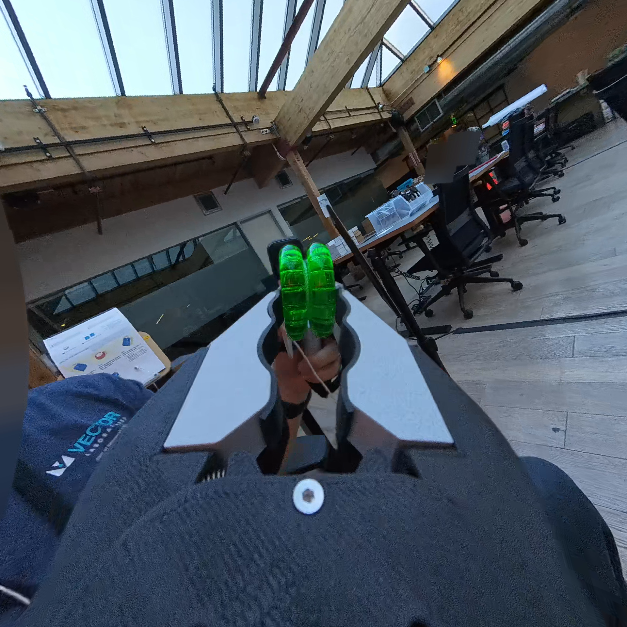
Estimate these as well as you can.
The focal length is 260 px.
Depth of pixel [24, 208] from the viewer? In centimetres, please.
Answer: 325.3 cm
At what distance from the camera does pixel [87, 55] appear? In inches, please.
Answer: 125.5 in
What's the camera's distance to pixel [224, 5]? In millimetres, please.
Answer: 3852 mm
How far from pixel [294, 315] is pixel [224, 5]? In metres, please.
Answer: 5.979 m
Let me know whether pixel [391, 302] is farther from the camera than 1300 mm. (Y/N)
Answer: N
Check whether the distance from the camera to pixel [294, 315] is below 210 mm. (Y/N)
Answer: Y
